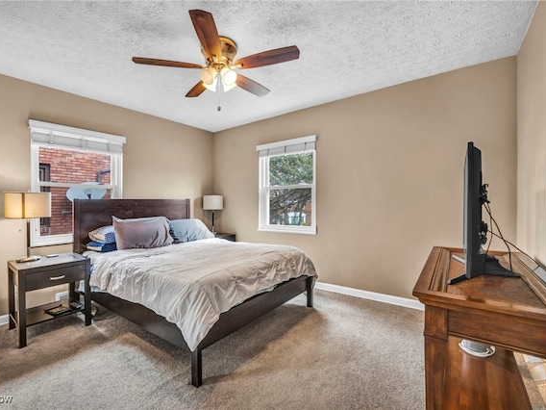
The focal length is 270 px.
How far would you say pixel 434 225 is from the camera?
9.96ft

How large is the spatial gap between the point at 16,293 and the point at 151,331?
1.46 m

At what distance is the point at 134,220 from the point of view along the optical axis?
333 cm

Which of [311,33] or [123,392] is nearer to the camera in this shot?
[123,392]

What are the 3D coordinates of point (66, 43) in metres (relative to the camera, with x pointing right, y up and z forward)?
(-1.80, 1.40, 2.27)

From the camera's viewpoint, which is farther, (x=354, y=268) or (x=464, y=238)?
(x=354, y=268)

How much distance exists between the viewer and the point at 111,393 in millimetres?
1732

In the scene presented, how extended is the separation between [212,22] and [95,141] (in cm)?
272

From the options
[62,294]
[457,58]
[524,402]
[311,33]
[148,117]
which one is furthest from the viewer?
[148,117]

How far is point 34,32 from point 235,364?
10.2 ft

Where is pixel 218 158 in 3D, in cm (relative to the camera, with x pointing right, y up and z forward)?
(-105, 89, 508)

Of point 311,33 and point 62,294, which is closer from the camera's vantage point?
point 311,33

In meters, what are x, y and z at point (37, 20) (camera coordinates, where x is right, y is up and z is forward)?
(-1.81, 1.41, 1.99)

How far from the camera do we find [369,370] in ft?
6.59

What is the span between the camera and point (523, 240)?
2.43m

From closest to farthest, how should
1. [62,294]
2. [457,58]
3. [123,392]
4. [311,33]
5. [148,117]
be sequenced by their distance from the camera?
1. [123,392]
2. [311,33]
3. [457,58]
4. [62,294]
5. [148,117]

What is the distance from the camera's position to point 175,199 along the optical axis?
4.40m

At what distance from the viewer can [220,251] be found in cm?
297

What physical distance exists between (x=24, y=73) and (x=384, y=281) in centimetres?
468

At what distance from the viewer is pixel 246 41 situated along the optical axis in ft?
7.42

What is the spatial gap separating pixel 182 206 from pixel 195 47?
2.71m

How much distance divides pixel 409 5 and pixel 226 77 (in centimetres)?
141

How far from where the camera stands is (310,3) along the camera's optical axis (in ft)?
6.15
